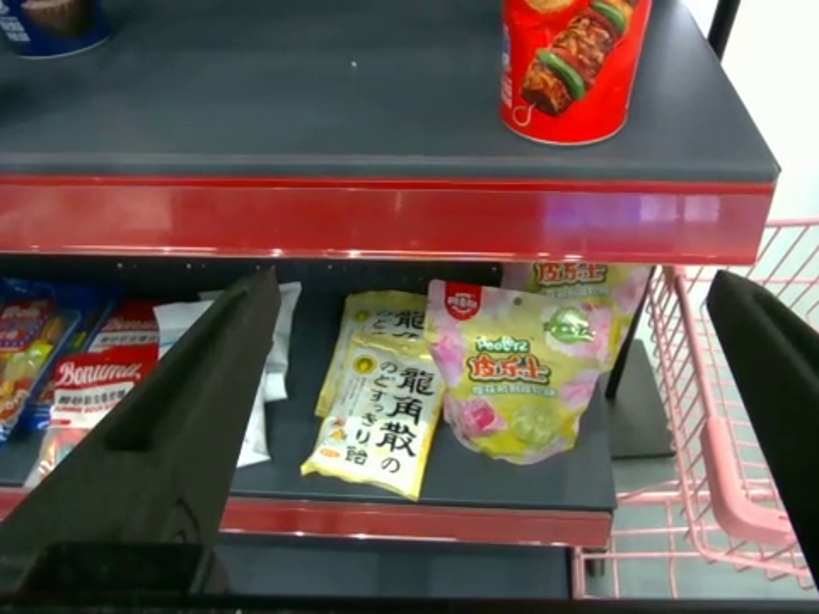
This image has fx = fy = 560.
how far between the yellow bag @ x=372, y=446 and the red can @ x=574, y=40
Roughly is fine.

Looks like 19 inches.

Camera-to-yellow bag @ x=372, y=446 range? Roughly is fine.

Depth: 24 inches.

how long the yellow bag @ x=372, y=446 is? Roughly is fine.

Looks like 7 inches.

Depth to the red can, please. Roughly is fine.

Somewhere near 9 inches.

